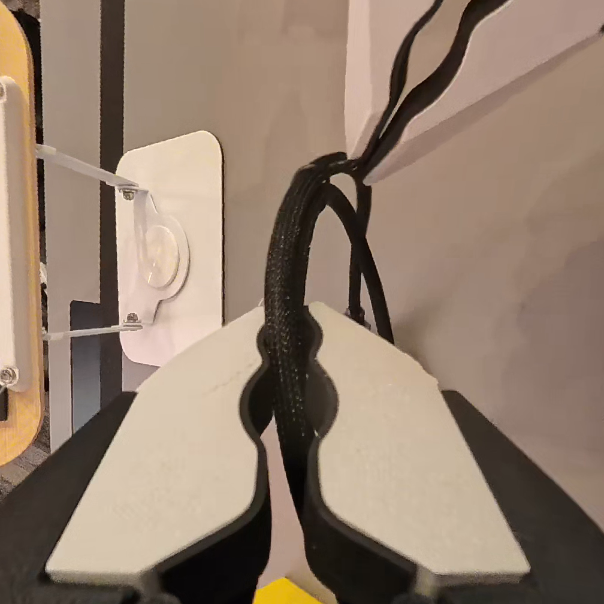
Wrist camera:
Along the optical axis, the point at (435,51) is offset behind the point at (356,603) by 261 mm.
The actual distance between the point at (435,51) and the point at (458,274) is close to 144 mm.
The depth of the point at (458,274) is 320 mm.
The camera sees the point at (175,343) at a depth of 490 mm.
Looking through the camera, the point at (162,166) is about 495 mm away.
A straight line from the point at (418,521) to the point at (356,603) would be 17 mm long.
